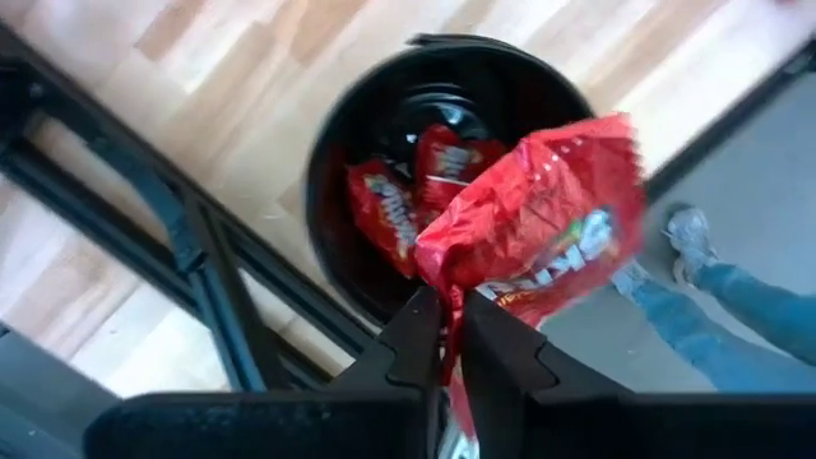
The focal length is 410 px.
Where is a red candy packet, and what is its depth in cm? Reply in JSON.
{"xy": [380, 196], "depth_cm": 25.8}
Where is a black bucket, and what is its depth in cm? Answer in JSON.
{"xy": [463, 82], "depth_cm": 22.9}
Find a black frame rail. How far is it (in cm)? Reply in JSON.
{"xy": [191, 269], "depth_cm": 24.9}
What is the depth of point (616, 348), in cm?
132.2
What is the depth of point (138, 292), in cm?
31.9
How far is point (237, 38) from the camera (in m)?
0.270
